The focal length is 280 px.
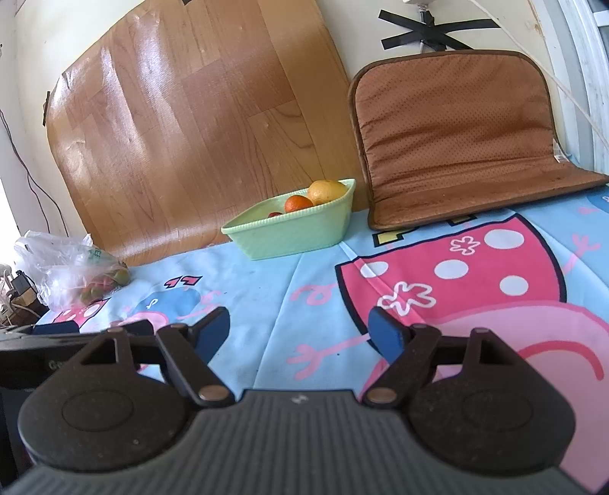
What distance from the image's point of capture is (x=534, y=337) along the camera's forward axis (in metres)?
0.114

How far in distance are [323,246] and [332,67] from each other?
0.276 metres

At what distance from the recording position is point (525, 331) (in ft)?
0.398

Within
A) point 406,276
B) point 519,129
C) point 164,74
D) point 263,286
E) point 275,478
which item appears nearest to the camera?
point 275,478

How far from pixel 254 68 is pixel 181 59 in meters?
0.148

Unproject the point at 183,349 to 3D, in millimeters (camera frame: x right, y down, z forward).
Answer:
(-34, 31, 76)

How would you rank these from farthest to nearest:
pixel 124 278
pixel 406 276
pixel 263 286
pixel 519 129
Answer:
pixel 124 278 → pixel 519 129 → pixel 263 286 → pixel 406 276

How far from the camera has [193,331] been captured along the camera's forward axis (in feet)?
0.322

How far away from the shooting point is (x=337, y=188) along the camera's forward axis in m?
0.396

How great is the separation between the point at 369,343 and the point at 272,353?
69mm

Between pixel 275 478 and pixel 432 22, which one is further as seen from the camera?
pixel 432 22

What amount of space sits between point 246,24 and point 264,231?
1.116 ft

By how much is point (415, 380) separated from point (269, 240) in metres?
0.291

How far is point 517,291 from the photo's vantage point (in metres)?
0.150

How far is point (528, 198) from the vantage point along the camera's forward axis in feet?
0.759

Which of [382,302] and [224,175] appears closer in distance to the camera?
[382,302]

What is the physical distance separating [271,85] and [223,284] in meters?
0.310

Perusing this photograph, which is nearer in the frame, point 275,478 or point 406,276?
point 275,478

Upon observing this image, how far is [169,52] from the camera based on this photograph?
0.391 metres

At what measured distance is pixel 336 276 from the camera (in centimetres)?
26.2

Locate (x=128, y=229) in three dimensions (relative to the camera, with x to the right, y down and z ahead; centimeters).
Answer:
(-41.8, -4.0, 60.8)

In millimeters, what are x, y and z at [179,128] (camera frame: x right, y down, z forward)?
(-219, -216, 460)

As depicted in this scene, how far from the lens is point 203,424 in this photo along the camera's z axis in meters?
0.046
